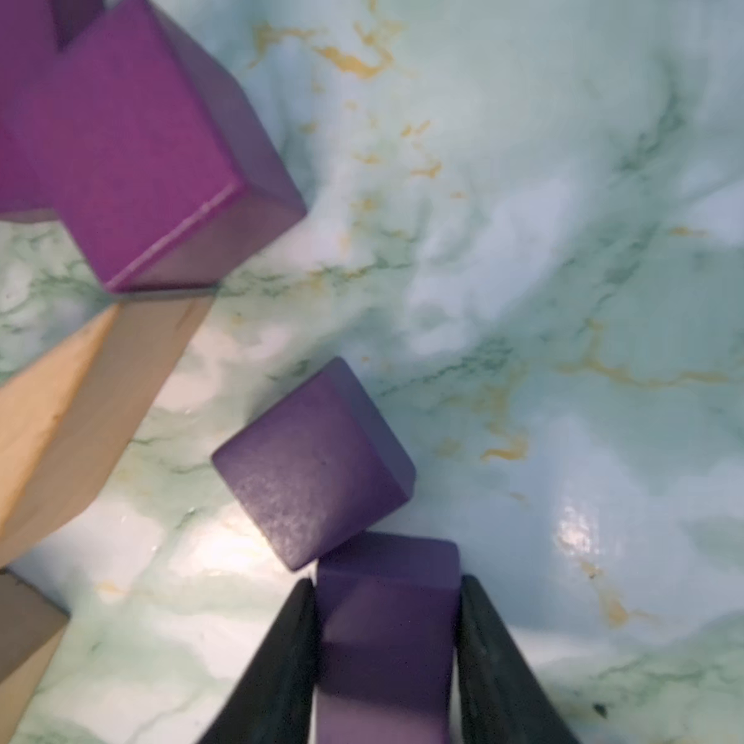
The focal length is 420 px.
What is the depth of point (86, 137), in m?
0.06
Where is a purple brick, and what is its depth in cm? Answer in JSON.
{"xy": [390, 580], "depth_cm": 8.2}
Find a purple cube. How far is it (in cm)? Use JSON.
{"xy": [315, 466], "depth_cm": 8.0}
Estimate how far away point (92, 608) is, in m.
0.11
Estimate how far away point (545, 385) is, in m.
0.09
